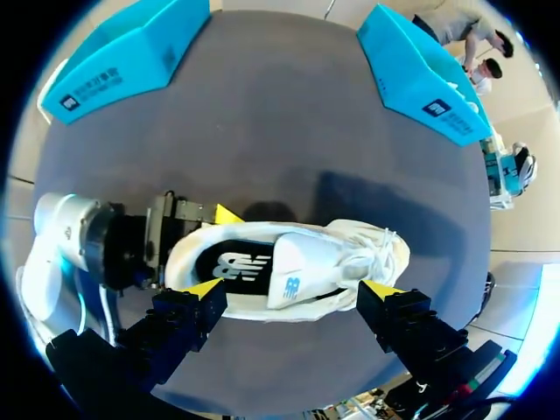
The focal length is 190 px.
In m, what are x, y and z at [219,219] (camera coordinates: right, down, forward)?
(-0.074, 0.004, 0.175)

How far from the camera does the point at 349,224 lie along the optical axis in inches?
9.22

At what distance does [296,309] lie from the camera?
140 mm

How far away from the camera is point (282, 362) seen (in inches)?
8.75

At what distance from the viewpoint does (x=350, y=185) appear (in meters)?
0.261

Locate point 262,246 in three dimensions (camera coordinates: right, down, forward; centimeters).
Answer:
(-3.2, 3.3, 18.9)

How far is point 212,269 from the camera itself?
0.172 meters

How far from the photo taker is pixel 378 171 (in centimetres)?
27.5

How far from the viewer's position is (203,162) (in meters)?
0.217

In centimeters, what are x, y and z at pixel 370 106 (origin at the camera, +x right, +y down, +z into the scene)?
(14.8, -20.6, 28.3)

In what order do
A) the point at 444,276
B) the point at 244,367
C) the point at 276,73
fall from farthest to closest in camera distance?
the point at 444,276
the point at 276,73
the point at 244,367

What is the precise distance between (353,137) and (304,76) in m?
0.143

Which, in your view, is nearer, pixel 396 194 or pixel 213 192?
pixel 213 192

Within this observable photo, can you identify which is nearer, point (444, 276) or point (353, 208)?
point (353, 208)

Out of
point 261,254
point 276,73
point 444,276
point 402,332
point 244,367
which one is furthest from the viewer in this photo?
point 444,276

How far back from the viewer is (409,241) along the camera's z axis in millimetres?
285

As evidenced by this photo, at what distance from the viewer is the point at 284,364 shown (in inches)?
8.77

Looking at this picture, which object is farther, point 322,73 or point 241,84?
point 322,73

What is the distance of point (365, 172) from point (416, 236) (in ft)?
0.528

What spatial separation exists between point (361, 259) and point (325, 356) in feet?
0.688

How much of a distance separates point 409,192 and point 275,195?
24.6cm

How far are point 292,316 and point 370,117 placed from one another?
0.330m

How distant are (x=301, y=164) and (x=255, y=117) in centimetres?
9.8
